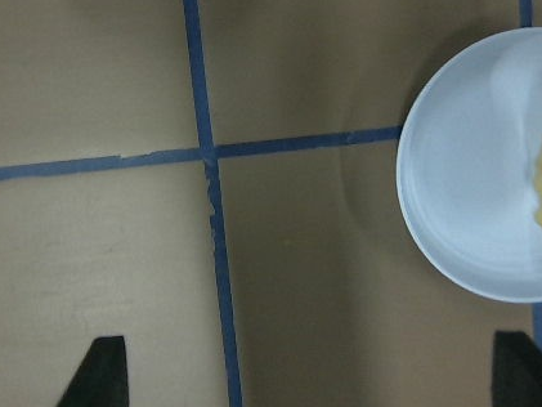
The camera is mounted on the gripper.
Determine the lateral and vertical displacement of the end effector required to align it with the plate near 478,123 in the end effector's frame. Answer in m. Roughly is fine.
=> The gripper should go 0.15 m right and 0.03 m up.
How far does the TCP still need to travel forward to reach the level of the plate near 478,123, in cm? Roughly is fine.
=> Roughly 29 cm.
